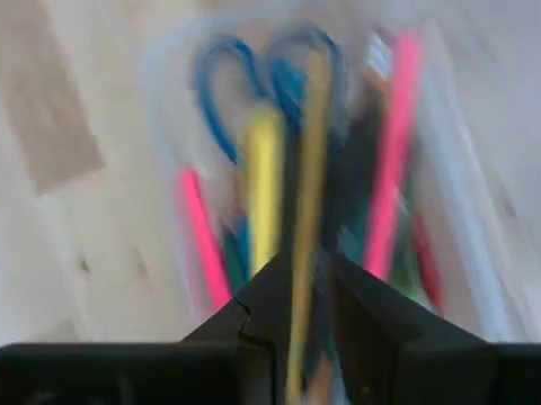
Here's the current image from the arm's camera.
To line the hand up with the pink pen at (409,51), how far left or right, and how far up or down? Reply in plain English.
It needs 64 mm right and 65 mm up.

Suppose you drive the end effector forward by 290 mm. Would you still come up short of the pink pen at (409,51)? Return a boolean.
false

